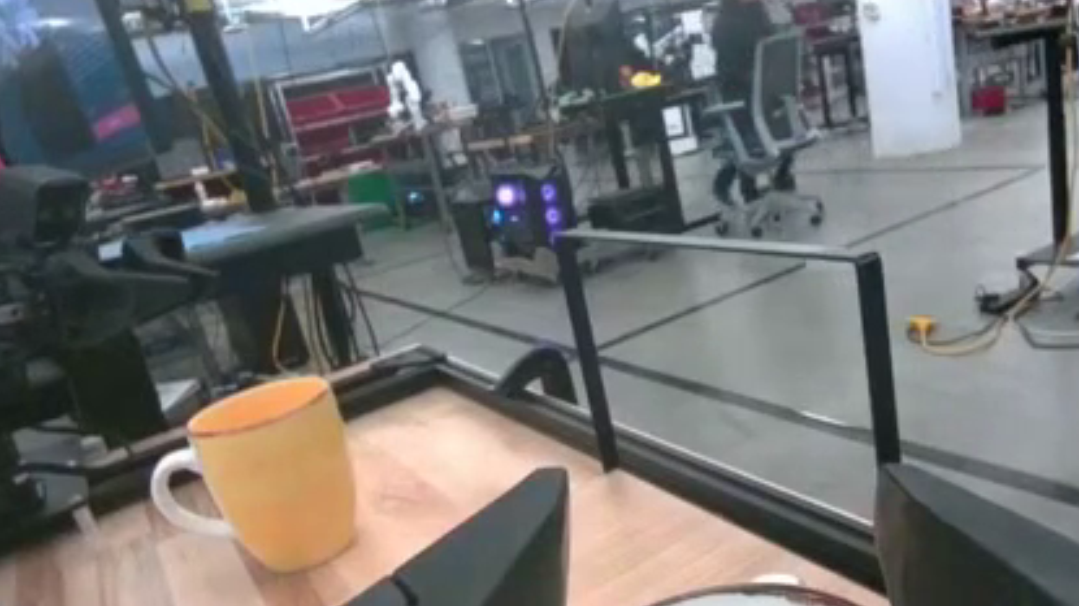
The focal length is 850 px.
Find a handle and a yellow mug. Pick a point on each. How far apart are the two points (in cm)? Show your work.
Handle: pixel (167, 505), depth ≈ 54.9 cm
Yellow mug: pixel (266, 453), depth ≈ 48.6 cm
Difference across the image ≈ 10.3 cm
Depth difference = 54.9 - 48.6 = 6.3 cm
Distance = √(difference across the image² + depth difference²) = √(10.3² + 6.3²) = 12.1 cm
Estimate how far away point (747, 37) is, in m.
4.819
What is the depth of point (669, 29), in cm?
505.2
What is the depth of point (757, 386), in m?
2.961
